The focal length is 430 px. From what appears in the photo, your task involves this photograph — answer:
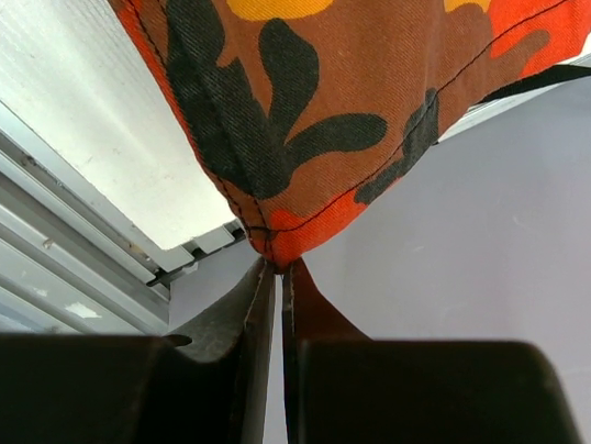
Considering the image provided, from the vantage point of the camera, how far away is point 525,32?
160 millimetres

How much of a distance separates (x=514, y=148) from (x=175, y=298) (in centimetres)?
23.0

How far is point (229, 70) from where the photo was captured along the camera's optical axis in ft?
0.37

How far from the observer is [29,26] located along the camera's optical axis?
0.501 ft

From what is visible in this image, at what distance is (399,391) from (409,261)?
209mm

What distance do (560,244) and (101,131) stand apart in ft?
0.71

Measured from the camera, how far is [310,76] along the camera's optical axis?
0.414ft

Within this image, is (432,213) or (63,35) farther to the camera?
(432,213)

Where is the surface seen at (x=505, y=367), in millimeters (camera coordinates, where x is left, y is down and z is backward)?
(-17, 11, -34)

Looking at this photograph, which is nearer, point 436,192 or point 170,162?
point 170,162

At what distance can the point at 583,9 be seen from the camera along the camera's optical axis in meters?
0.16

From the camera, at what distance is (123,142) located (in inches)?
7.50

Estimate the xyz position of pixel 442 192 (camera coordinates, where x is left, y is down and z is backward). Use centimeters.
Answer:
(-8.3, -1.7, -24.2)

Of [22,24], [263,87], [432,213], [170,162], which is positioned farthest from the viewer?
[432,213]

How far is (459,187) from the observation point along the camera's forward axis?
0.24 m

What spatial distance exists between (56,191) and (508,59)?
223mm

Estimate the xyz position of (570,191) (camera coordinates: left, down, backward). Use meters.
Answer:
(-0.139, -0.015, -0.214)

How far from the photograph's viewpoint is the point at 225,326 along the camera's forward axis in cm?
8.4

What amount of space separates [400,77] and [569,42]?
3.43 inches

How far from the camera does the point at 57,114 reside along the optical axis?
0.18 metres

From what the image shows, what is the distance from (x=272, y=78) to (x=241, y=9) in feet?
0.07

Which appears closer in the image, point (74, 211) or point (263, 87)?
point (263, 87)

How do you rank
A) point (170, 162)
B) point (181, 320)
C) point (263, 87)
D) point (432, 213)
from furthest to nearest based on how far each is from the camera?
point (181, 320), point (432, 213), point (170, 162), point (263, 87)
